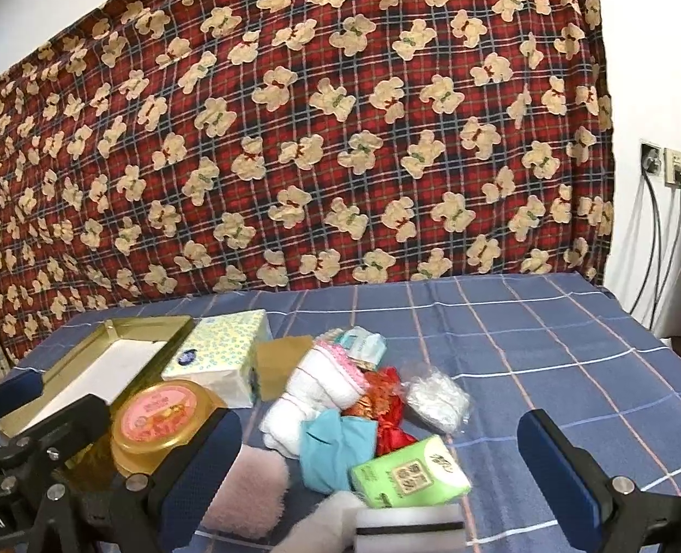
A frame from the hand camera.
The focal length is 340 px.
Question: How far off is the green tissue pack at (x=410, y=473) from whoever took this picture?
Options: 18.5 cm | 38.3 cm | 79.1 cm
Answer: 18.5 cm

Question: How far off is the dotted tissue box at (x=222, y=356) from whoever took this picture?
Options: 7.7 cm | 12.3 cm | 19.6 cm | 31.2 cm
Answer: 31.2 cm

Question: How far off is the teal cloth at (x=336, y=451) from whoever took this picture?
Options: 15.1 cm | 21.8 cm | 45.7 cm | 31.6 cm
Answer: 21.8 cm

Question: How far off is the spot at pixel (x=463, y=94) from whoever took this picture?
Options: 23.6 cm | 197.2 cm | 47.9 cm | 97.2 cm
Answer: 47.9 cm

